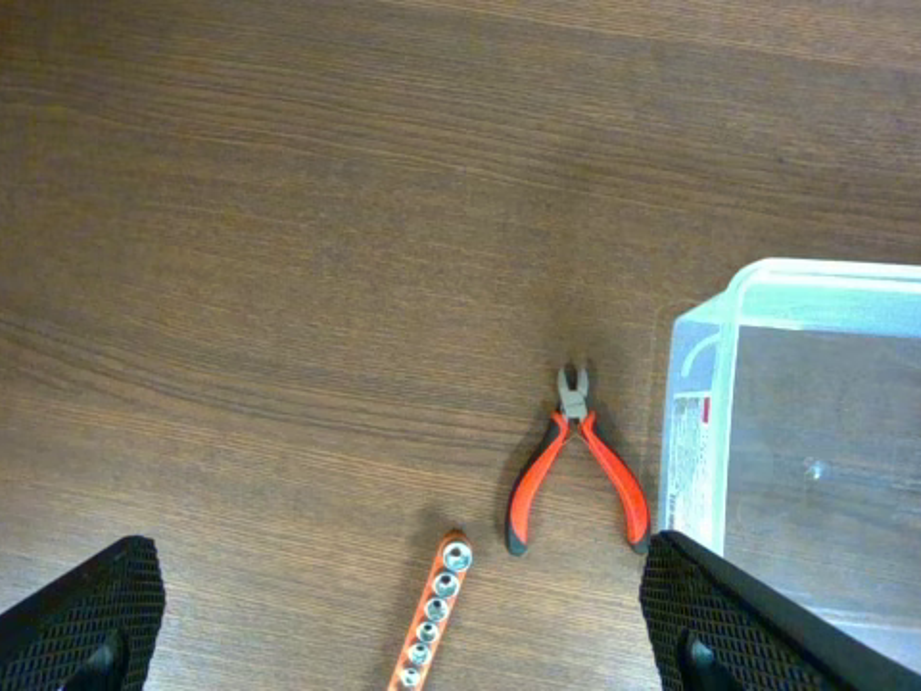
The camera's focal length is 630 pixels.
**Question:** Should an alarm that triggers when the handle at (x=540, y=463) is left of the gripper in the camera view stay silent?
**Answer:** yes

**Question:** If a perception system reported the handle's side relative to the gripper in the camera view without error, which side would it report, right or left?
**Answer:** right

